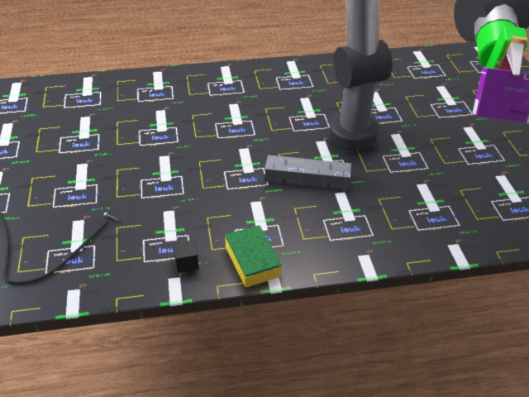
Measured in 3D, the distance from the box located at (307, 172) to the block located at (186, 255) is 0.3 m.
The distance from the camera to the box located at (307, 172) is 1.3 m.
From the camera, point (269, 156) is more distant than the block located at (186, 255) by 0.2 m.
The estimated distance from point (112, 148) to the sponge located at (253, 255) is 0.5 m.
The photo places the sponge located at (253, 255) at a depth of 1.2 m.
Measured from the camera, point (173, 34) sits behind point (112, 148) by 1.7 m.
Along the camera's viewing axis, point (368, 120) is 1.4 m out.
